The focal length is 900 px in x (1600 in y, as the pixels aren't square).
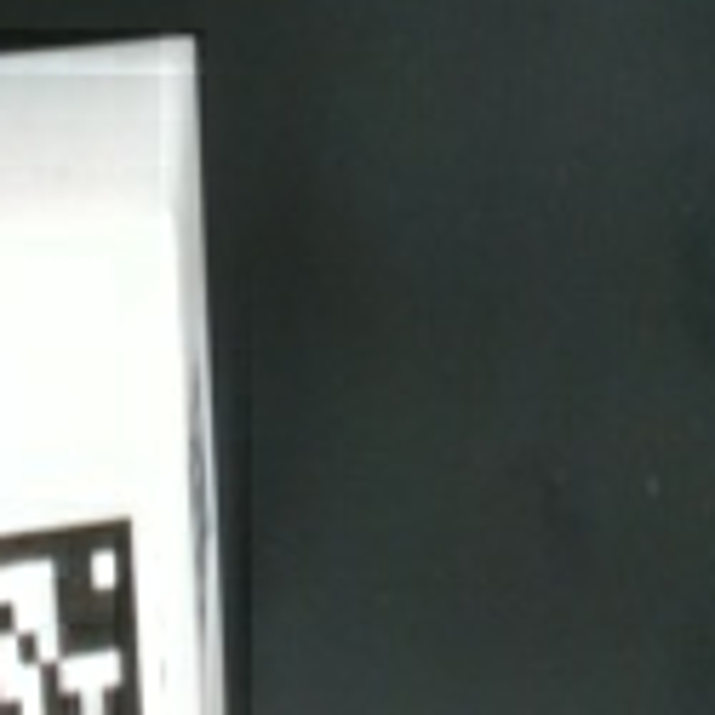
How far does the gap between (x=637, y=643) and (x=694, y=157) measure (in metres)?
0.047

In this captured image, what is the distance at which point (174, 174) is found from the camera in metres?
0.108

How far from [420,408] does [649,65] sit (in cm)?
4.6

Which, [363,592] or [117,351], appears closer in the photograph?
[117,351]

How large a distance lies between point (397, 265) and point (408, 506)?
2.3cm

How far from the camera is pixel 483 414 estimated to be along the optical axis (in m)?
0.148

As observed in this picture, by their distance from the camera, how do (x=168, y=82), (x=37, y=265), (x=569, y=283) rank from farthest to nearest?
(x=569, y=283)
(x=168, y=82)
(x=37, y=265)

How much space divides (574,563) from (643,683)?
0.018 m

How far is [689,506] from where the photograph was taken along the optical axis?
153 mm

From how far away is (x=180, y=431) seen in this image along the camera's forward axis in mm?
101

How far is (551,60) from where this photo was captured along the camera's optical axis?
139 millimetres

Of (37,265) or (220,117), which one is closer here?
(37,265)

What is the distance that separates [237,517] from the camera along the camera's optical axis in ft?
0.481

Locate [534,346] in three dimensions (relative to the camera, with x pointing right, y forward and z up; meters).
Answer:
(0.028, 0.146, 0.001)

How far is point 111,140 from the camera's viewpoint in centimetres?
11.1

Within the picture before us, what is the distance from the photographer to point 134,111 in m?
0.117

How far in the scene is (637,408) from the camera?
0.491 ft

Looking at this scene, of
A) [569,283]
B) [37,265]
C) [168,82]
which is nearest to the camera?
[37,265]

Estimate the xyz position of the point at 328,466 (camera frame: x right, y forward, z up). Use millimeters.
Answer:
(-5, 147, -10)

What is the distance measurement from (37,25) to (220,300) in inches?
1.40

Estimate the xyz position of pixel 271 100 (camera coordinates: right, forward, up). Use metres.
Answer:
(-0.013, 0.137, 0.022)

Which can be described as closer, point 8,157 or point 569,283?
point 8,157

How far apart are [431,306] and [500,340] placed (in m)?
0.012
